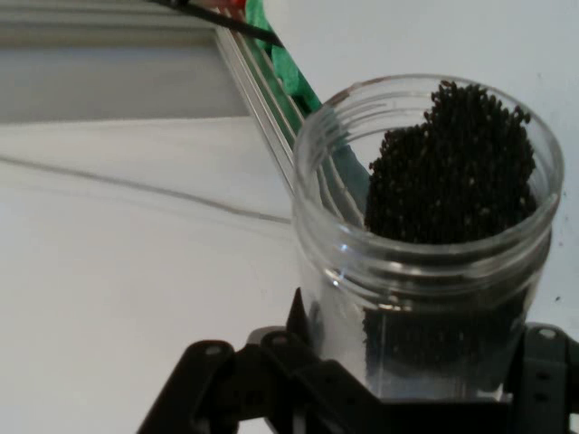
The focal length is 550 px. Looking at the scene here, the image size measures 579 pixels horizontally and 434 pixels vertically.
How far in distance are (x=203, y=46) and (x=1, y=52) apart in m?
0.38

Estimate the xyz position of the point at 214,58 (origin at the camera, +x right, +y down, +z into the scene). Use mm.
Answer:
(-153, -323, 1118)

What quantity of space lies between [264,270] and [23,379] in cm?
31.1

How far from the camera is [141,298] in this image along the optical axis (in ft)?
2.21

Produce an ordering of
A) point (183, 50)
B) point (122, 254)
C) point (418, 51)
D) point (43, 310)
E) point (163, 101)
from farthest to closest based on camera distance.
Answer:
1. point (183, 50)
2. point (163, 101)
3. point (122, 254)
4. point (43, 310)
5. point (418, 51)

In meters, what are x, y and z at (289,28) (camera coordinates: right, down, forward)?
(0.000, -0.254, 0.739)

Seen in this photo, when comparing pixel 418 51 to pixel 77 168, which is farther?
pixel 77 168

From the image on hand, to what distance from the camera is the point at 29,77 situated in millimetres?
931

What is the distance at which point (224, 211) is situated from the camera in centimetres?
81.0

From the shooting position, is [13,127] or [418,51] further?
[13,127]

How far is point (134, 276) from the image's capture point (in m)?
0.69

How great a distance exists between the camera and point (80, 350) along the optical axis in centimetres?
61.0

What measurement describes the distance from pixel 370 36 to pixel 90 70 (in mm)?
622

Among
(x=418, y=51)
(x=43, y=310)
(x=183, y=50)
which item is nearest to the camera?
(x=418, y=51)

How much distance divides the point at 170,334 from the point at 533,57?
0.48 metres

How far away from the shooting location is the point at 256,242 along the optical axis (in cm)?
77.8

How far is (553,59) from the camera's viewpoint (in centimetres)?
35.3

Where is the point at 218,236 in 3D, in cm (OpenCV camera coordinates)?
(-10.1, 2.8, 77.2)

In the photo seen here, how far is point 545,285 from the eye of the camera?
378mm

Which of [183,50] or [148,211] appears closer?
[148,211]

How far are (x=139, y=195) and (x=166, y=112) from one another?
8.51 inches

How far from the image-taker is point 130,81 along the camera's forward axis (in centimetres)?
99.5

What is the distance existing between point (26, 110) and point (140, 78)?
0.709ft
